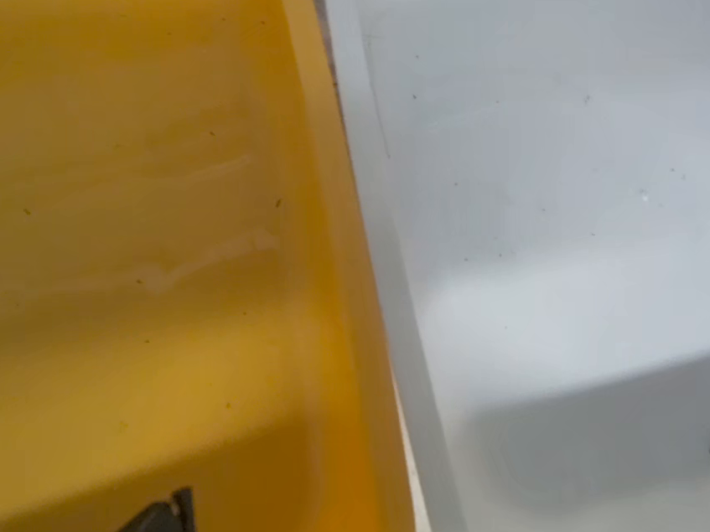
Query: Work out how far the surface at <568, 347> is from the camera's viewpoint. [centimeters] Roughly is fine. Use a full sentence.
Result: From where the picture was taken, the surface at <568, 347> is about 19 cm away.
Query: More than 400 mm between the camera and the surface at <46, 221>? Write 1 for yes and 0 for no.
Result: 0
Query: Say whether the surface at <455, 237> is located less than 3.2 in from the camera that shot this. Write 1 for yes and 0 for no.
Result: 0
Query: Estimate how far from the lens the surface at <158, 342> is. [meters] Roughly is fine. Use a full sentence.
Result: The surface at <158, 342> sits 0.20 m from the camera.
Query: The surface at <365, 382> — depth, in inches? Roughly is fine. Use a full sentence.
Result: Measured from the camera, the surface at <365, 382> is 5 in away.
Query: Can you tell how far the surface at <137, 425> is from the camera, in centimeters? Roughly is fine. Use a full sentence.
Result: Looking through the camera, the surface at <137, 425> is about 19 cm away.
